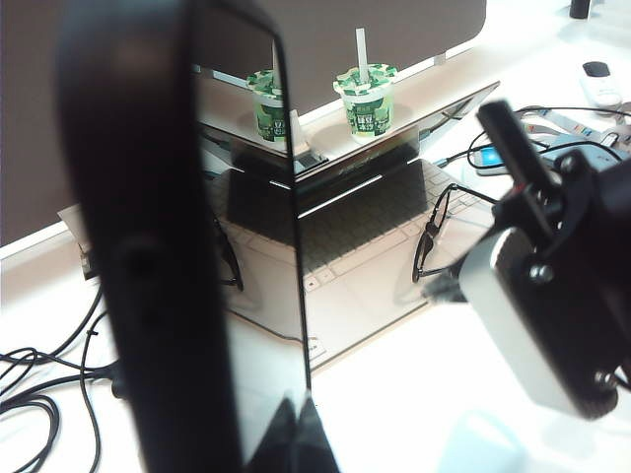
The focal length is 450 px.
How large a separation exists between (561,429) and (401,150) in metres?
0.305

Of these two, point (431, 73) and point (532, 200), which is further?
point (431, 73)

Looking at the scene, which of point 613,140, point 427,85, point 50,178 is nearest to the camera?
point 613,140

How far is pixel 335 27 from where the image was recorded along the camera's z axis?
2.253ft

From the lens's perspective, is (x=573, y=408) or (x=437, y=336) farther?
(x=437, y=336)

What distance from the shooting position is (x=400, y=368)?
0.408 meters

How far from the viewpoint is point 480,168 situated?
59.4 cm

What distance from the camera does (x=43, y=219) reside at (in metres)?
0.645

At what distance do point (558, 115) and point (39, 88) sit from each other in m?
0.687

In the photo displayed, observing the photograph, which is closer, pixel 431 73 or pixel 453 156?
pixel 453 156

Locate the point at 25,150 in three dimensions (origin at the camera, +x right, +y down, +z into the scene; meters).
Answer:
(-0.385, -0.113, 0.579)

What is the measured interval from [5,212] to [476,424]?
0.639m

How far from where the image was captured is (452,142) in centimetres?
65.3

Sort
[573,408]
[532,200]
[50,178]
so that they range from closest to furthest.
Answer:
[573,408], [532,200], [50,178]

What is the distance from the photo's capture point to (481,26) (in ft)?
2.752

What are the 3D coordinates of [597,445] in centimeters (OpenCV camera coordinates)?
(20.4, 15.5, 33.3)

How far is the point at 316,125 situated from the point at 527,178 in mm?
563

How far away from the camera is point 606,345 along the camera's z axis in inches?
6.36

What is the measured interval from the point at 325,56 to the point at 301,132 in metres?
0.123

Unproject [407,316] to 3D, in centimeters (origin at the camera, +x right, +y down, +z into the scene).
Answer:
(8.4, 7.9, 44.7)

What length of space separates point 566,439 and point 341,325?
0.208 meters

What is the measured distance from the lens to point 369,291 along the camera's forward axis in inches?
18.59

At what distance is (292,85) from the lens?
706mm
